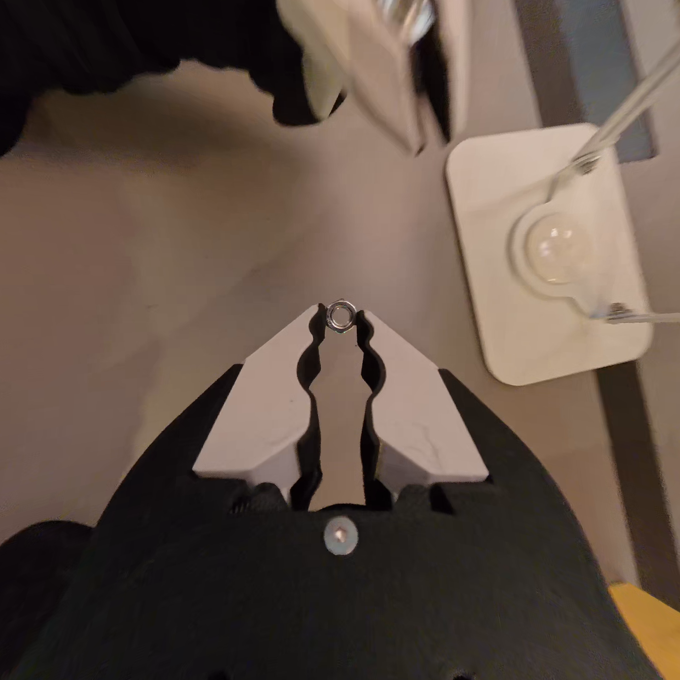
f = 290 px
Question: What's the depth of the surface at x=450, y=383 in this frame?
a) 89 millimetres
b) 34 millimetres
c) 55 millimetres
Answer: a

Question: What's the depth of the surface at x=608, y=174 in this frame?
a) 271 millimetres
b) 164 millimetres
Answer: a

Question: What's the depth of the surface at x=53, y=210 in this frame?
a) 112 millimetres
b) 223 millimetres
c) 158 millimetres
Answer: b

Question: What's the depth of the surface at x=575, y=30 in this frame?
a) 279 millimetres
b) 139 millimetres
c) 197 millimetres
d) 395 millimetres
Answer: a

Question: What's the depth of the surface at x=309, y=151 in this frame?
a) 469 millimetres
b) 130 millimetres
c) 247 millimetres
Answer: c

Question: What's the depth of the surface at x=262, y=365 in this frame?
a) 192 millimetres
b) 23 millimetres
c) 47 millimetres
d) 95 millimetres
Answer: d

